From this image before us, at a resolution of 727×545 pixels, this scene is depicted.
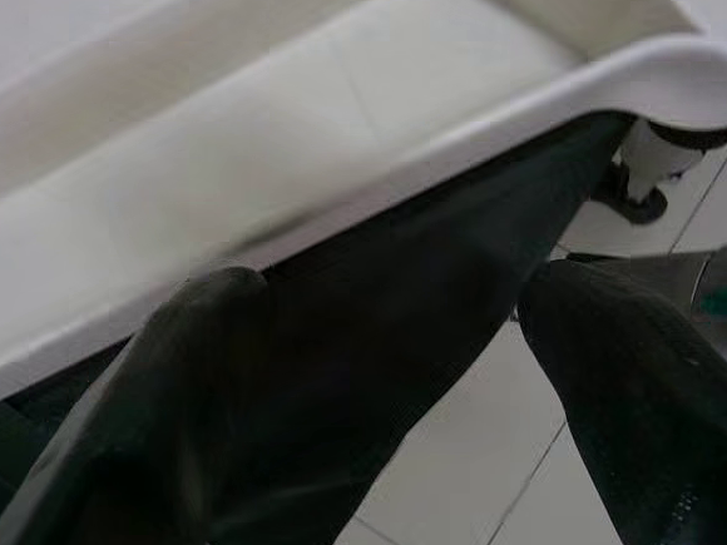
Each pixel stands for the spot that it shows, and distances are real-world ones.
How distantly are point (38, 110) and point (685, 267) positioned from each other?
14.71 inches

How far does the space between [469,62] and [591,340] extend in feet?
0.281

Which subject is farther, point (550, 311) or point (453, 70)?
point (453, 70)

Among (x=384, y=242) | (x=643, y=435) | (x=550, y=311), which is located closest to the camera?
(x=643, y=435)

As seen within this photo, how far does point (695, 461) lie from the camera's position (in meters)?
0.058

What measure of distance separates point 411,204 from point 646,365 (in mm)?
70

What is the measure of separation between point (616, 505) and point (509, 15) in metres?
0.119

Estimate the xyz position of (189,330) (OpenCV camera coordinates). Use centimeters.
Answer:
(-2.4, 0.8, 7.1)

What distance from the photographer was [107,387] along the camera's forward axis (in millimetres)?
61

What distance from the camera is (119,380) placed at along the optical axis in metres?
0.061

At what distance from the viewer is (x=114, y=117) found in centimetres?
14.5

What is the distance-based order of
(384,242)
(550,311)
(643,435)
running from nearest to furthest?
(643,435), (550,311), (384,242)

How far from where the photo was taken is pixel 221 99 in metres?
0.142

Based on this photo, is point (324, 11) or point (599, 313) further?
point (324, 11)

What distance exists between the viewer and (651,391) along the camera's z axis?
0.064 metres

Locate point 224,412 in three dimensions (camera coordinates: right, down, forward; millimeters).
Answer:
(-20, 20, 74)

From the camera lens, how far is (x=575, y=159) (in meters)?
0.126

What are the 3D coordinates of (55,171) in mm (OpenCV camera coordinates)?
(-89, -30, 146)

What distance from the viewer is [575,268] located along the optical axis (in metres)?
0.091

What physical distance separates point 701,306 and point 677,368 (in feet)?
1.007

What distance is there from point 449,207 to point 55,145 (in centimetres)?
11.4

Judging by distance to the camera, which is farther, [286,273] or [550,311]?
[286,273]

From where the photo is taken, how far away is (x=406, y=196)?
0.122 meters
